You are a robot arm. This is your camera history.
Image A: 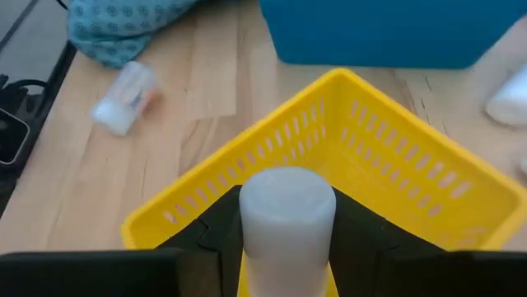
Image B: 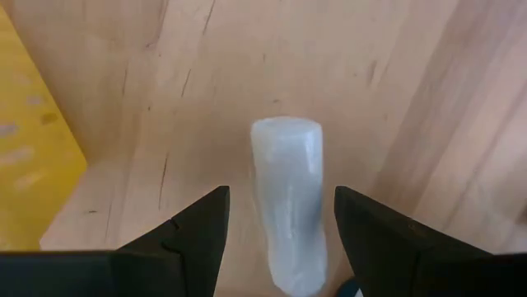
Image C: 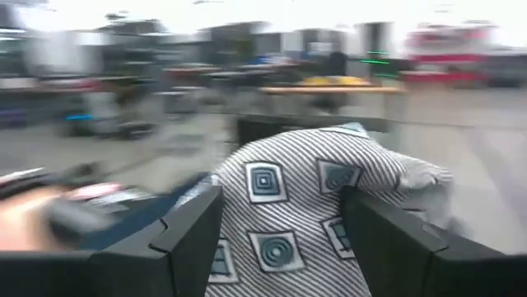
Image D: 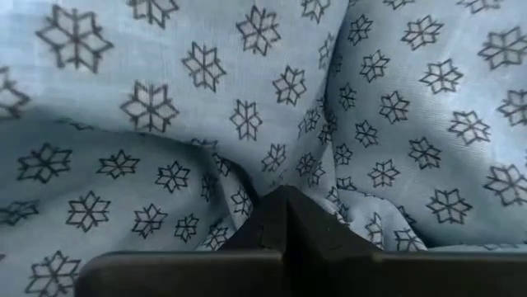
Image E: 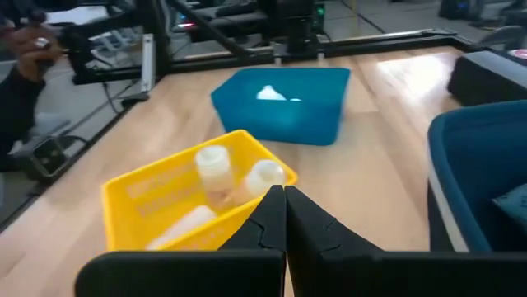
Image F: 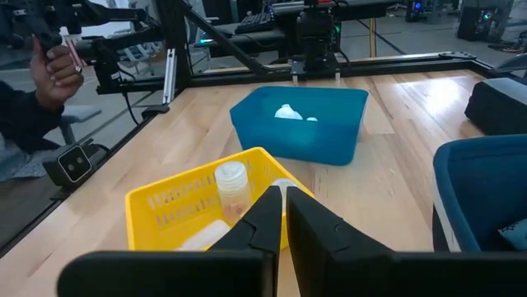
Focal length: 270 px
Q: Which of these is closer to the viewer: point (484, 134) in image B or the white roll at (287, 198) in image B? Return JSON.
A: {"estimate": "white roll at (287, 198) in image B"}
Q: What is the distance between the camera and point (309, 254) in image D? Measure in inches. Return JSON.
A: {"estimate_in": 2.7}
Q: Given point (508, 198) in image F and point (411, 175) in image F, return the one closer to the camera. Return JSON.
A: {"estimate": "point (508, 198) in image F"}
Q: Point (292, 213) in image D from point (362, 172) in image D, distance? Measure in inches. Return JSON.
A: {"estimate_in": 2.6}
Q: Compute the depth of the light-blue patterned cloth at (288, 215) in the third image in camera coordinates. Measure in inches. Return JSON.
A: {"estimate_in": 4.2}
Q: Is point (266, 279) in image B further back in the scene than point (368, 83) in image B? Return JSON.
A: {"estimate": true}
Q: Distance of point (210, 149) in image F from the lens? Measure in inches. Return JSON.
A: {"estimate_in": 17.2}
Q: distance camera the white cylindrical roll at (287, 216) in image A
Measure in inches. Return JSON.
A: {"estimate_in": 3.1}
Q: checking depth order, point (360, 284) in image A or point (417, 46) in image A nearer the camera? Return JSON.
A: {"estimate": "point (360, 284) in image A"}
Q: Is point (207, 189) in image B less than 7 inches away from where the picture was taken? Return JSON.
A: {"estimate": true}
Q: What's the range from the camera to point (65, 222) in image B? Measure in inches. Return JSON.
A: {"estimate_in": 4.7}
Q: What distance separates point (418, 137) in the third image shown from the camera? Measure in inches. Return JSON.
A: {"estimate_in": 129.7}
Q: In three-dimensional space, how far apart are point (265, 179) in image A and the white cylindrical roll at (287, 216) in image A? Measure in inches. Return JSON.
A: {"estimate_in": 0.8}
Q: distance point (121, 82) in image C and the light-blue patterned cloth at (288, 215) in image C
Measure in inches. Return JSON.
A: {"estimate_in": 184.7}
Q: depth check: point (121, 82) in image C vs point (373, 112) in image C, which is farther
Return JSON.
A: {"estimate": "point (121, 82) in image C"}
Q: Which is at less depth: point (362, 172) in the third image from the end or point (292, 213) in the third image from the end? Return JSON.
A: {"estimate": "point (292, 213) in the third image from the end"}
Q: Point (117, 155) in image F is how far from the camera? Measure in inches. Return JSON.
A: {"estimate_in": 17.9}
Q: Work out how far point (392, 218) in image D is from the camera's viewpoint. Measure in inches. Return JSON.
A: {"estimate_in": 4.8}
